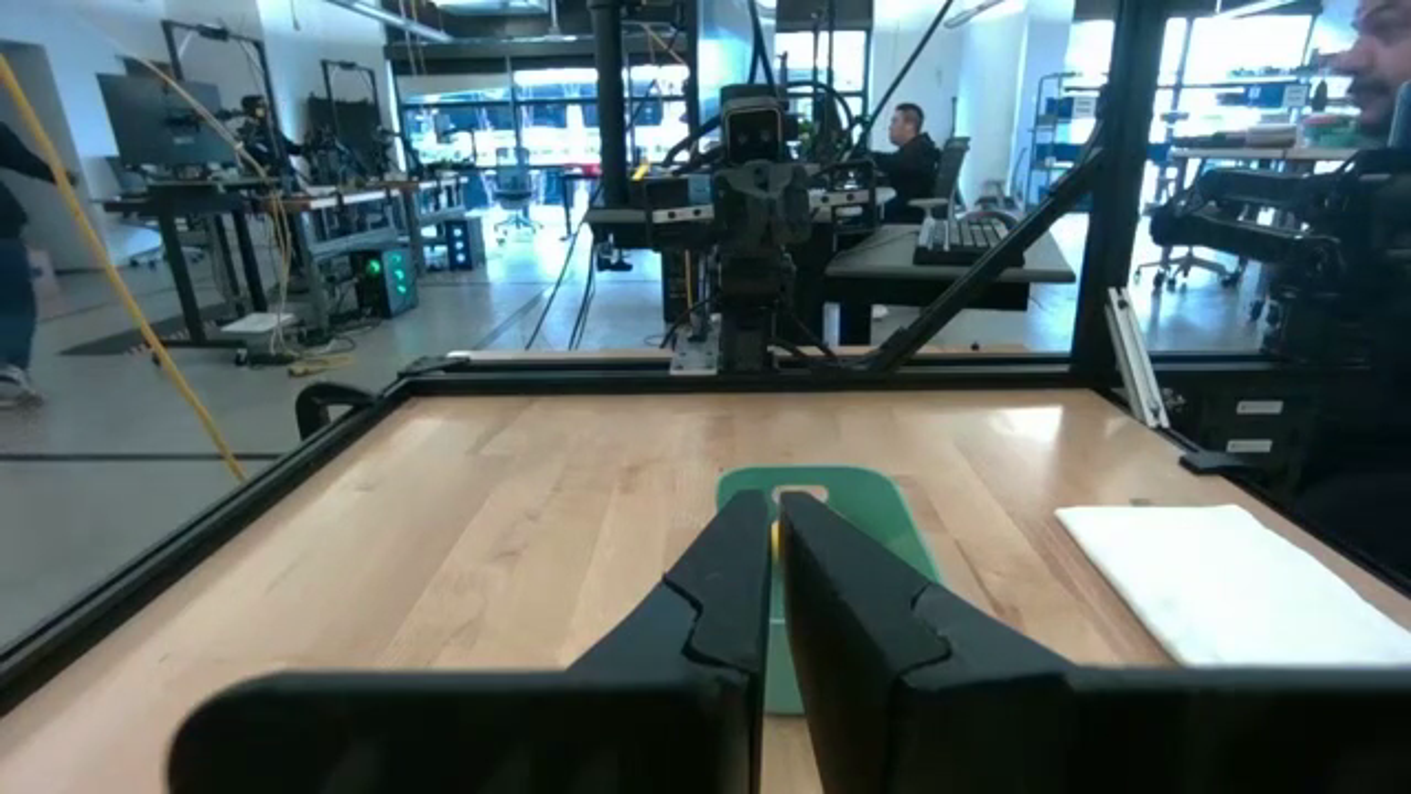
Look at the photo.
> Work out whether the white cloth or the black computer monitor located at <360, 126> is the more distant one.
the black computer monitor
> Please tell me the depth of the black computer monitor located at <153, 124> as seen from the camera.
135.8 in
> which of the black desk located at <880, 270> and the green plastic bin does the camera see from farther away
the black desk
